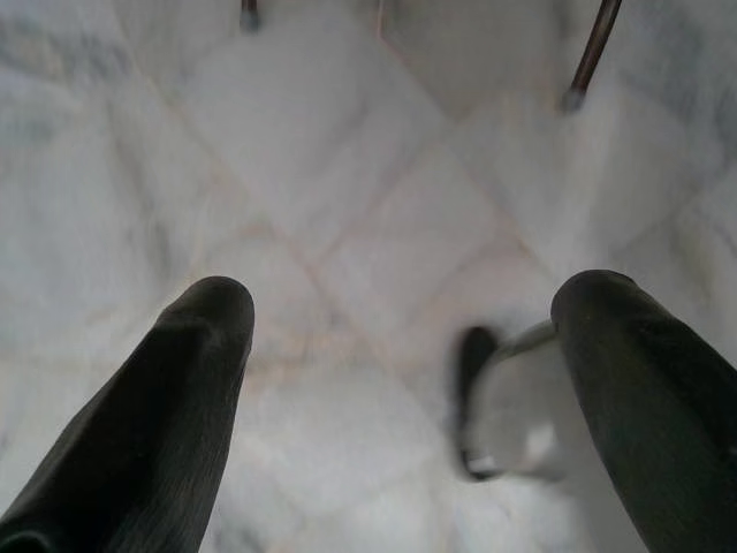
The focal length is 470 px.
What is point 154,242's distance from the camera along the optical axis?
2.135 feet

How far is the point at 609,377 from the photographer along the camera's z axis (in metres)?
0.078

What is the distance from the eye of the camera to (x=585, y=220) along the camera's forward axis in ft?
1.958

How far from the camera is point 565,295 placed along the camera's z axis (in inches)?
3.93

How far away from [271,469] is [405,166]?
1.456ft

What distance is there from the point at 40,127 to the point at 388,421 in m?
0.651

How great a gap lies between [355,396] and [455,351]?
0.145 m

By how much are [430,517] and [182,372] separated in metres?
0.626

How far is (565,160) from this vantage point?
59.9 centimetres

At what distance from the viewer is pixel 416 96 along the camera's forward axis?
617 millimetres

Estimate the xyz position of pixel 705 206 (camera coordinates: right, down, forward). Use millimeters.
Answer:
(421, -88, 585)

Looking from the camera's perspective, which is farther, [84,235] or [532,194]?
[84,235]

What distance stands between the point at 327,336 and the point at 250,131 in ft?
0.983

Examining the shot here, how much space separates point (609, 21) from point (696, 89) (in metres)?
0.170

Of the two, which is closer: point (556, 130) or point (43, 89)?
point (556, 130)

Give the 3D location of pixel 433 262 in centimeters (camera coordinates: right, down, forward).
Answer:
(8.0, -1.8, 61.3)

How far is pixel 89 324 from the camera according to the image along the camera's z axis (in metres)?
0.659

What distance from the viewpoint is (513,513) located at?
0.599m

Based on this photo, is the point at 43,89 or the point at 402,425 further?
the point at 43,89

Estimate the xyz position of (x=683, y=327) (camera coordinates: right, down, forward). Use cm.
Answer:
(5.0, 0.8, 7.5)

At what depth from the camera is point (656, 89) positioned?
0.590 metres
